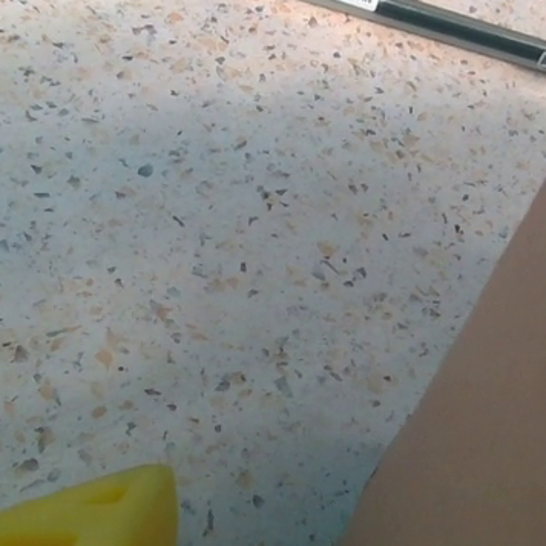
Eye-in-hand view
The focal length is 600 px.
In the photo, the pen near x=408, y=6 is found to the right of the gripper.
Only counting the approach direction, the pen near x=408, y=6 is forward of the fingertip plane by 4.9 in.
